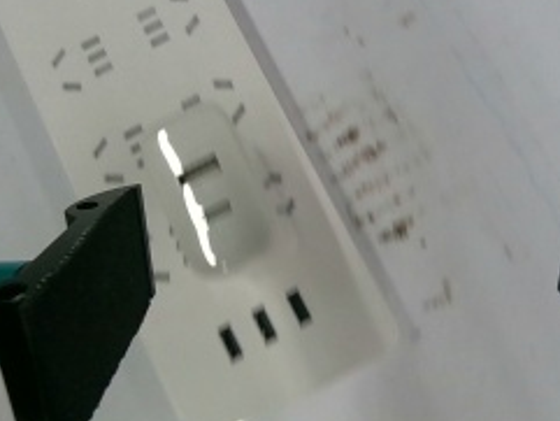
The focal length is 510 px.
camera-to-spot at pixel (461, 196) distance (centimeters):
21.2
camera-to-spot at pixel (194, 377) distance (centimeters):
18.4
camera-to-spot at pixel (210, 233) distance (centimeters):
19.1
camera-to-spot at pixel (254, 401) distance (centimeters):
18.1
